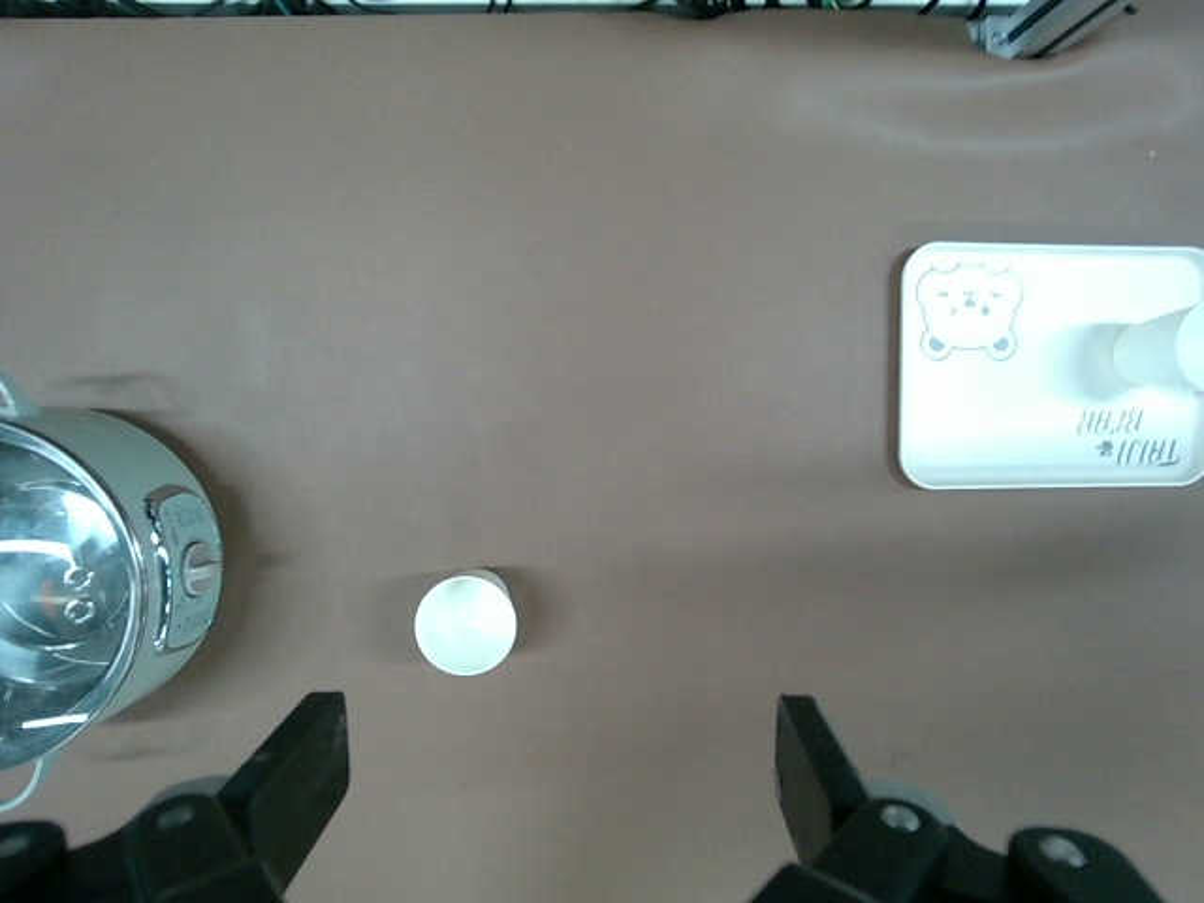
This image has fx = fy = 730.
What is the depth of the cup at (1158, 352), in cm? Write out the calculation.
True size: about 6.0 cm
Endpoints: (1158, 316), (1158, 386)
Size in pixels = 386 - 316 = 70 px
Depth = focal length * true size / size in pixels = 730 * 6.0 / 70 = 62.6 cm
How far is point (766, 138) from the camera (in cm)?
64.0
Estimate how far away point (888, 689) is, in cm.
67.4
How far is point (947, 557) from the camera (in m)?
0.672
